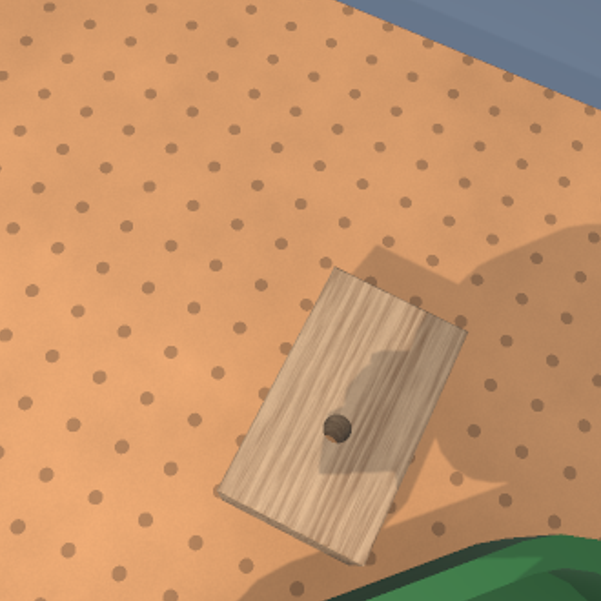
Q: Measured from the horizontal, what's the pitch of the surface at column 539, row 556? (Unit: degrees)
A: 0
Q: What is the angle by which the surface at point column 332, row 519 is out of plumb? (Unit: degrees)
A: 90
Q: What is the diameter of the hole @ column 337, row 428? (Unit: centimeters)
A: 0.8
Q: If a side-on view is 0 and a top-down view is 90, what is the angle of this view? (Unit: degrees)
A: 70
